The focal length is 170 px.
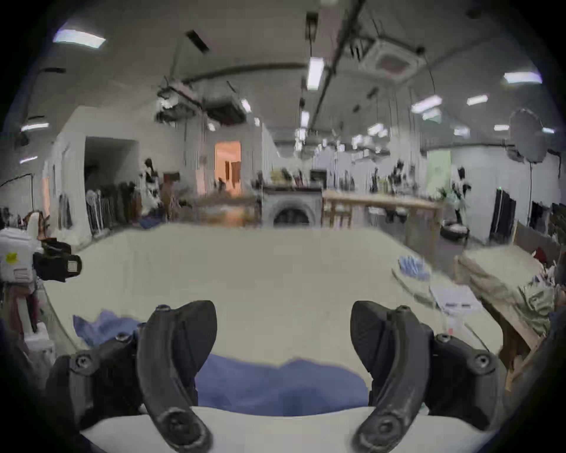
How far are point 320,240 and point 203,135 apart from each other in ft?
22.206

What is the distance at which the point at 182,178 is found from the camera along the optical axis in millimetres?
5526

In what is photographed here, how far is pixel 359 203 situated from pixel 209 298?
5.038 feet

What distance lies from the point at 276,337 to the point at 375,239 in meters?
0.876

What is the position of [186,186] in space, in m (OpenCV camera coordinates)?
(-3.550, -1.482, 5.377)

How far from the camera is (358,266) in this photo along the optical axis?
0.638 meters

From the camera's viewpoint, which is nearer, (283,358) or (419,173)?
(283,358)

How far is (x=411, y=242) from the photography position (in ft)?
7.783

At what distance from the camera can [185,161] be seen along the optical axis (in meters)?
5.384

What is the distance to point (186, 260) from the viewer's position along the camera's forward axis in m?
0.644

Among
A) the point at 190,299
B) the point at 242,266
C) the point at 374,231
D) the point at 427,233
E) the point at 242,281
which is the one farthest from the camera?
the point at 427,233

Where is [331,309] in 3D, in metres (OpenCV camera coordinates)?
(0.131, 0.226, 0.408)

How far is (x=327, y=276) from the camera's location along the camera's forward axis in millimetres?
574

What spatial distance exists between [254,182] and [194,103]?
14.367 feet

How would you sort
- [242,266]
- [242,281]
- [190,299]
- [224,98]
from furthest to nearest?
1. [224,98]
2. [242,266]
3. [242,281]
4. [190,299]

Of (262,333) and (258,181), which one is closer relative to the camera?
(262,333)

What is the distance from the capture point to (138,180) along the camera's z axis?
11.748ft

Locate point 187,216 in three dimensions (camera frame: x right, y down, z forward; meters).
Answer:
(-2.636, -0.287, 4.152)

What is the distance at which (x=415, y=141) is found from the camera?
15.065 ft

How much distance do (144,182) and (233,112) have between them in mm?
3666

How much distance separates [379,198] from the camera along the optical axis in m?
1.650

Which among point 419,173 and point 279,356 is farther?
point 419,173

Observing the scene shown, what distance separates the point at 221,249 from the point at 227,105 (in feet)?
17.938
